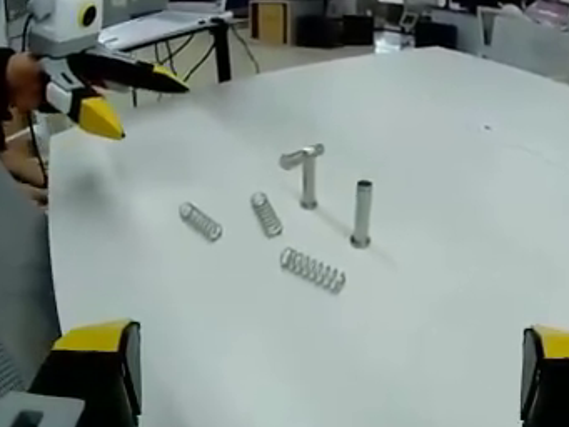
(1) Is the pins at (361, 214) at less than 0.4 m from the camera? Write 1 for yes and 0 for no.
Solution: 1
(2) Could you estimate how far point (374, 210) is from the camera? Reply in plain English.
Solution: From the lens, point (374, 210) is about 0.326 m away.
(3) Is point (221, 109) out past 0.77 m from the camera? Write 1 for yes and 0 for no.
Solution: 0
